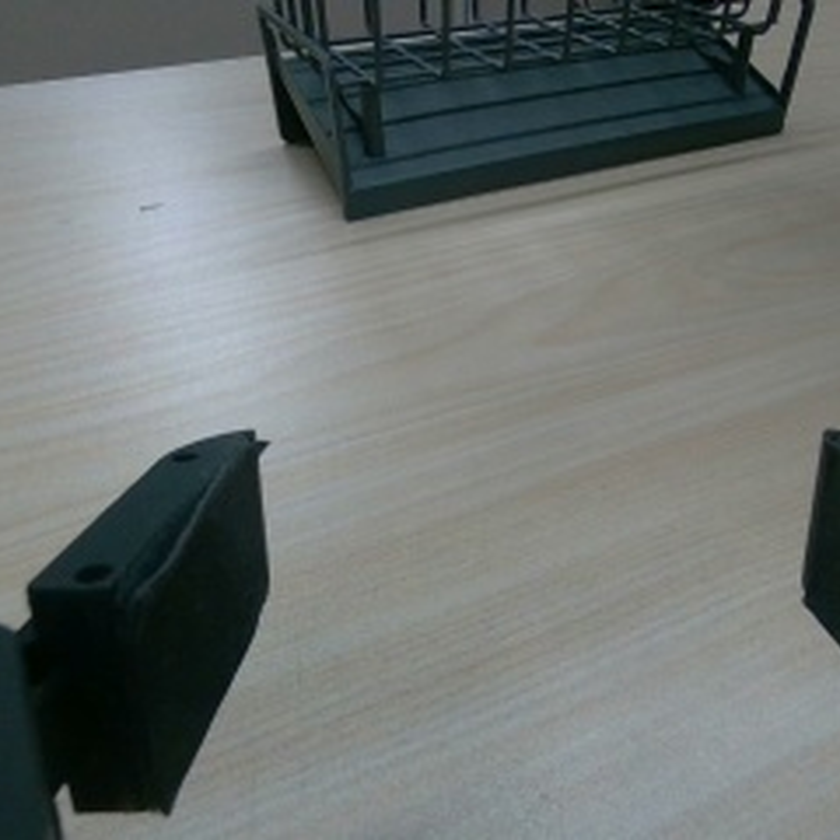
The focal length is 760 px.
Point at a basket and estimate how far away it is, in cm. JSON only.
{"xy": [540, 106], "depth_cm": 33.3}
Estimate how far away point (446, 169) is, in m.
0.303
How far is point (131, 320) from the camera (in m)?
0.241
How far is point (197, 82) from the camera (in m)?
0.436
